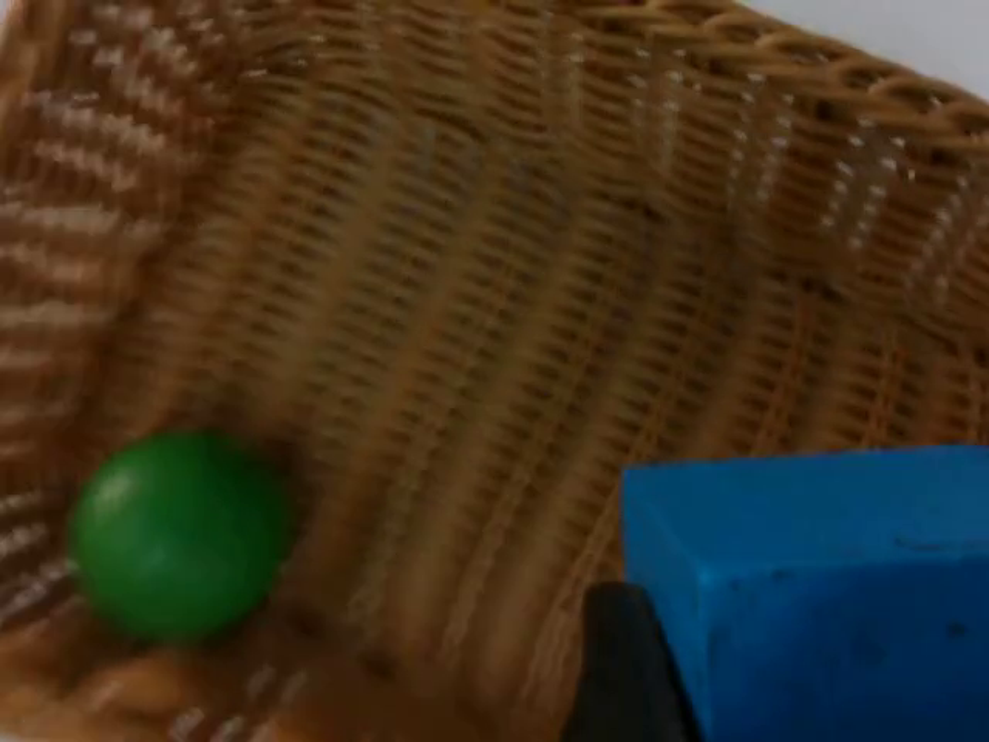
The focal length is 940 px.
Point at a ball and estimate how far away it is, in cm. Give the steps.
Location: (180, 529)
Edge pixels: (70, 537), (289, 537)
Size in the image = 289 - 70 = 219 px
Actual size ≈ 4.4 cm
Distance = focal length * actual size / size in the image = 940 * 4.4 / 219 = 18.9 cm
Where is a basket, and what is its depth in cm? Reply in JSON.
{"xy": [475, 255], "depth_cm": 23.6}
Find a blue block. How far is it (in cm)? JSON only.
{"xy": [815, 583], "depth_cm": 8.5}
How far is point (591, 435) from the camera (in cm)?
22.4
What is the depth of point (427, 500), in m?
0.224
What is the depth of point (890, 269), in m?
0.214
